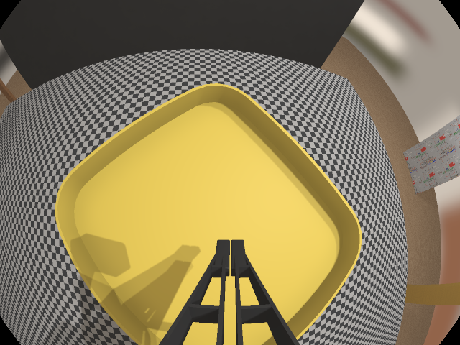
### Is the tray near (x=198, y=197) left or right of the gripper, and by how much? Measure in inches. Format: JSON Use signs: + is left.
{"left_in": 1.5}

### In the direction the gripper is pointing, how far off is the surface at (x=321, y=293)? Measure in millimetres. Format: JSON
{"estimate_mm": 21}

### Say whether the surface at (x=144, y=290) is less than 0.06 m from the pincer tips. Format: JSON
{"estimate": false}

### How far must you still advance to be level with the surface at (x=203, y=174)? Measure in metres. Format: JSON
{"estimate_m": 0.091}

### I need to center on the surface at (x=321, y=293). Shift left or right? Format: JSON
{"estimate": "right"}

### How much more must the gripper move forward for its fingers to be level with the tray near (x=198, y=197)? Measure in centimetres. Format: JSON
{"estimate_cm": 7.6}

